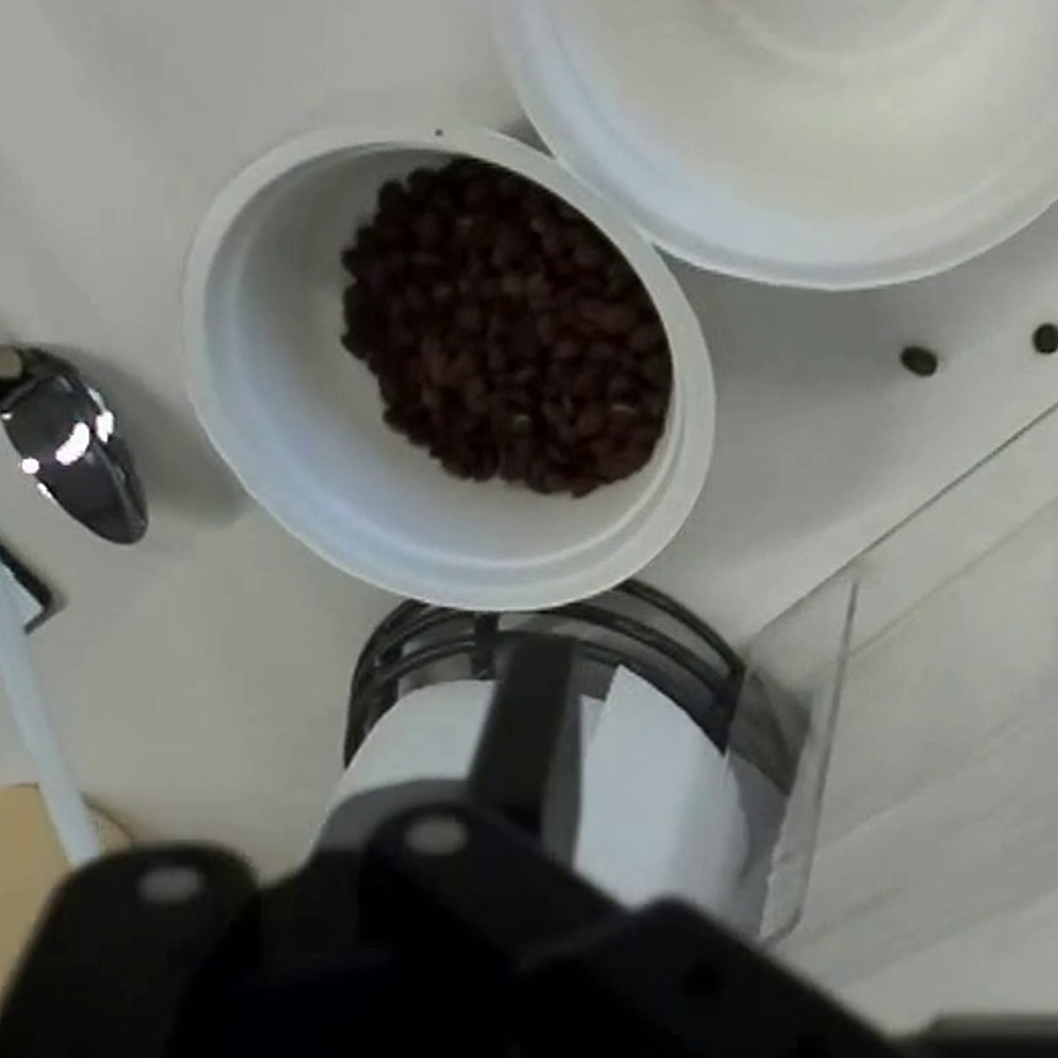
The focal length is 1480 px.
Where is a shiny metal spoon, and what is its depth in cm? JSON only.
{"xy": [57, 417], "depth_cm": 51.3}
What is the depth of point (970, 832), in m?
0.381
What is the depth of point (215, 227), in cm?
40.2
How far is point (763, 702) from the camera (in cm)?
52.5
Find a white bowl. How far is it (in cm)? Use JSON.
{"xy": [488, 549], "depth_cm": 47.1}
